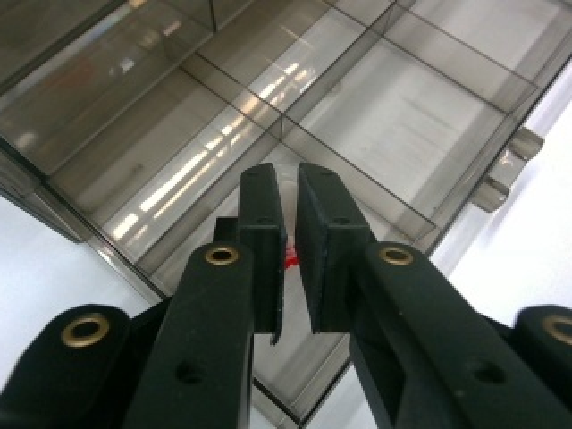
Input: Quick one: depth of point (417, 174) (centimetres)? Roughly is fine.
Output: 16 cm
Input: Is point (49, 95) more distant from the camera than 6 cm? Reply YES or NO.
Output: YES
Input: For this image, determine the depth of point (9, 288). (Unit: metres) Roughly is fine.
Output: 0.13 m
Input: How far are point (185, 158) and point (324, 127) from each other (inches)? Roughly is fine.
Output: 2 in
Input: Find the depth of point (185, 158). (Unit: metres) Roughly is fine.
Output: 0.15 m
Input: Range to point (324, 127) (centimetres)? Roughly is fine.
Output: 16 cm
